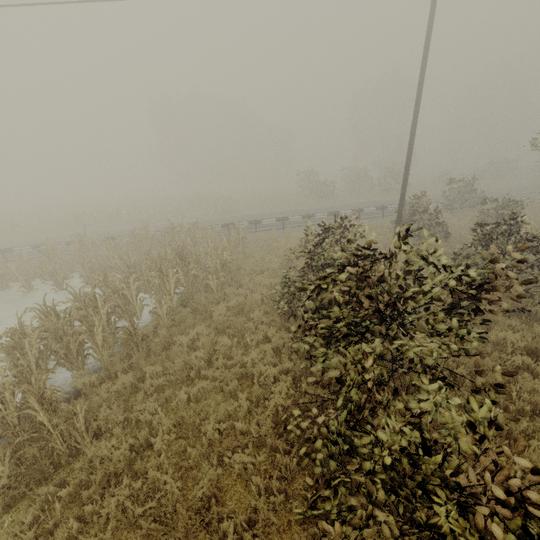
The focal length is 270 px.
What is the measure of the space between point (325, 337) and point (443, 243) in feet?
42.0

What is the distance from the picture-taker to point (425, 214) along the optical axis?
1391 centimetres

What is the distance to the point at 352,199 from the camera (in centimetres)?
3152

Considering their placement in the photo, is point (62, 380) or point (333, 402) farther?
point (62, 380)

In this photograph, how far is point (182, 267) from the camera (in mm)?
10062

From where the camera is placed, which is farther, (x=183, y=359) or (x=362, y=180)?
(x=362, y=180)

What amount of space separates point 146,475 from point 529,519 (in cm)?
471

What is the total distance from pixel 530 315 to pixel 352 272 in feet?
25.0

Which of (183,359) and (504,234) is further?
(504,234)

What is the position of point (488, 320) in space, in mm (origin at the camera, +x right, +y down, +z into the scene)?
(3576, 820, 4410)

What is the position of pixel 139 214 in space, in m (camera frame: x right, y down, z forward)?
(-13.62, -5.77, 28.20)

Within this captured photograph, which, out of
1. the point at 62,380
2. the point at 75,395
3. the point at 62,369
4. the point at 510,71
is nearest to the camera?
the point at 75,395

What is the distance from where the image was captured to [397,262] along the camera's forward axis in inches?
175

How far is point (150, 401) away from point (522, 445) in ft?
19.5

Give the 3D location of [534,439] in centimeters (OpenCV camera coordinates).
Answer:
(475, 303, 484)

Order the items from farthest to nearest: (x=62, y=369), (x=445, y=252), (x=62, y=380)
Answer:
1. (x=445, y=252)
2. (x=62, y=369)
3. (x=62, y=380)

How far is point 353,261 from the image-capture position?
4.45 m

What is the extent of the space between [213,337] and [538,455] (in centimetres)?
702

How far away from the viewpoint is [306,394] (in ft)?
18.8
